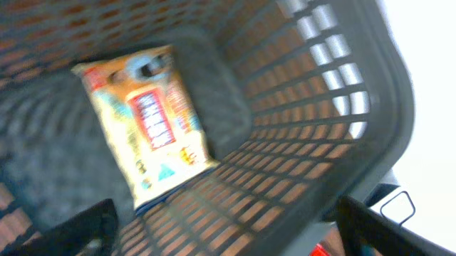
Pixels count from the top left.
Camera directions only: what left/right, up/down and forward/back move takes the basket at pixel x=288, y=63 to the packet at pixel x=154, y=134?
Left by 20 centimetres, down by 10 centimetres, forward by 2 centimetres
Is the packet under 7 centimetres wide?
Nope
